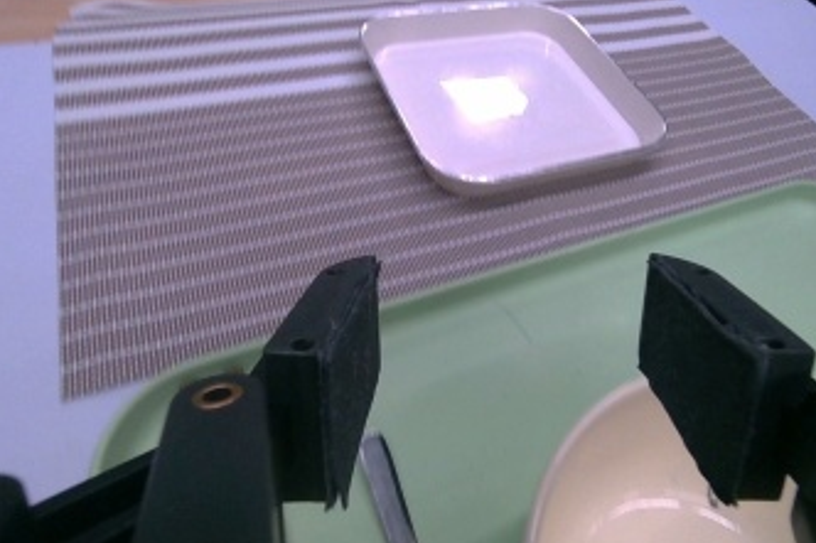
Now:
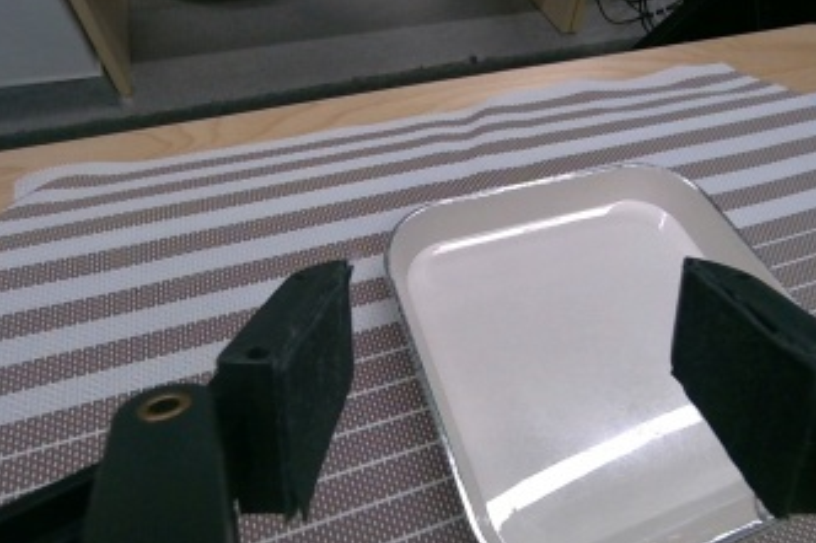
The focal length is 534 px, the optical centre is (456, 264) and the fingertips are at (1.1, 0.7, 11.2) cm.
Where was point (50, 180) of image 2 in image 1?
[102, 5]
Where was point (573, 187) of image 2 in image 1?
[490, 17]
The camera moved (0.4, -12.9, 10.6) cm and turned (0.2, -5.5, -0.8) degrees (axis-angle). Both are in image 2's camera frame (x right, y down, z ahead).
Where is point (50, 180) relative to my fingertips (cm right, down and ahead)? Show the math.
In image 1: (102, 5)
Lens distortion: small
With the camera's turn undone = (102, 5) rotated by (-0.2, 5.5, 0.8) degrees = (175, 17)
Parallax in y = 17 - 180 = -163 px
Pixels from centre = 17 - 264 = -247 px
Depth = (focal length * move down - pixels from centre * move ahead) / parallax = (534 * (-12.9) - (-247) * 10.6) / (-163) = (-6888.6 - (-2618.2)) / (-163) = -4270.4 / (-163) = 26.2 cm
Right of the camera ~ -20.2 cm
Down from the camera ~ -4.2 cm
From the fingertips = (right, down, depth) - fingertips = (-20.2, -4.2, 26.2) - (1.1, 0.7, 11.2) = (-21.3, -4.9, 15.0) cm
Would closing now pinch that exact spot? no
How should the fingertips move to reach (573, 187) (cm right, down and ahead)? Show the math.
In image 1: (490, 17)
Lens distortion: small
With the camera's turn undone = (490, 17) rotated by (-0.2, 5.5, 0.8) degrees = (545, 17)
Parallax in y = 17 - 187 = -170 px
Pixels from centre = 17 - 264 = -247 px
Depth = (focal length * move down - pixels from centre * move ahead) / parallax = (534 * (-12.9) - (-247) * 10.6) / (-170) = (-6888.6 - (-2618.2)) / (-170) = -4270.4 / (-170) = 25.1 cm
Right of the camera = (x - centre x) * depth / focal length = (573 - 456) * 25.1 / 534 = 5.5 cm
Down from the camera = (y - centre y) * depth / focal length = (187 - 264) * 25.1 / 534 = -3.6 cm
From the fingertips = (right, down, depth) - fingertips = (5.5, -3.6, 25.1) - (1.1, 0.7, 11.2) = (4.4, -4.3, 13.9) cm
Would closing now pinch that exact spot? no
